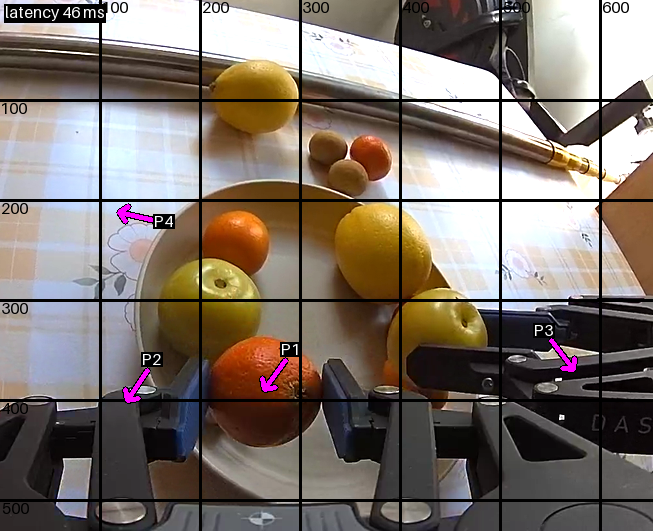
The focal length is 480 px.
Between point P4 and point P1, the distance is 17.7 cm.
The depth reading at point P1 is 13.1 cm.
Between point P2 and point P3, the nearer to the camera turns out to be point P2.
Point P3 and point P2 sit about 14.1 cm from each other.
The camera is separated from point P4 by 26.1 cm.
